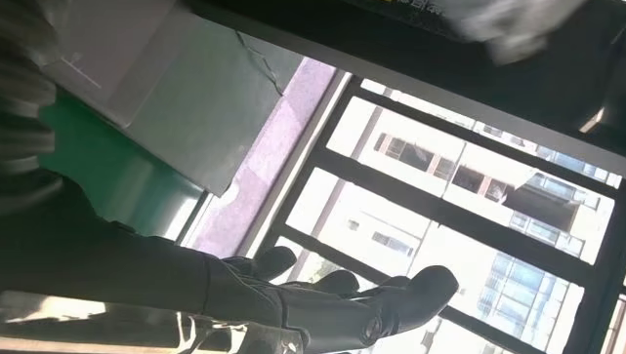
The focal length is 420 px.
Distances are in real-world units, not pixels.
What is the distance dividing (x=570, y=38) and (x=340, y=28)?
199 mm

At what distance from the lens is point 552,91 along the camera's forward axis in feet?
1.085

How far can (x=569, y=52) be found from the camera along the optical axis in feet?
1.093

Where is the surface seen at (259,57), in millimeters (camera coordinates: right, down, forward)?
(-84, -191, 674)

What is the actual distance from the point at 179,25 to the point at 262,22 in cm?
12.7

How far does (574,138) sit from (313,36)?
0.245m

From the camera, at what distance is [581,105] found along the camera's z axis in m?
0.323

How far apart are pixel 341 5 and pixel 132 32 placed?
22.1 cm

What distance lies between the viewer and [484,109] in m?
0.350

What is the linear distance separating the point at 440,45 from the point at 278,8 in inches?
6.36

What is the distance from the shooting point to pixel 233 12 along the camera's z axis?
1.406 ft

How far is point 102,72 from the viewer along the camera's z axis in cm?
44.9

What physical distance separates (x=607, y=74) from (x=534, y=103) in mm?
62

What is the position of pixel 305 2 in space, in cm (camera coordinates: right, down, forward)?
(-0.7, -16.9, 40.5)

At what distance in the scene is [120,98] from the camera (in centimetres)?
48.3

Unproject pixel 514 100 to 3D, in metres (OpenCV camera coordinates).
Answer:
(0.168, -0.063, 0.338)

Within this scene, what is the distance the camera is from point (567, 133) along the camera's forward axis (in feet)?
1.059

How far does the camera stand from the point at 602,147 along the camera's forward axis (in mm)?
316
